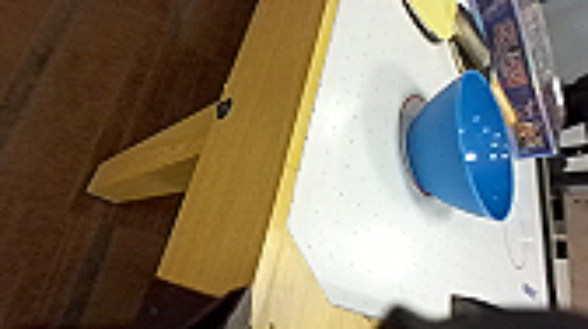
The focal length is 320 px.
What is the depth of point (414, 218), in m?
0.341
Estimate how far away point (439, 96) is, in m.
0.329
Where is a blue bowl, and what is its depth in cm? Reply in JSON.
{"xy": [456, 145], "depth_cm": 28.8}
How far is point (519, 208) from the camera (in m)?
0.648
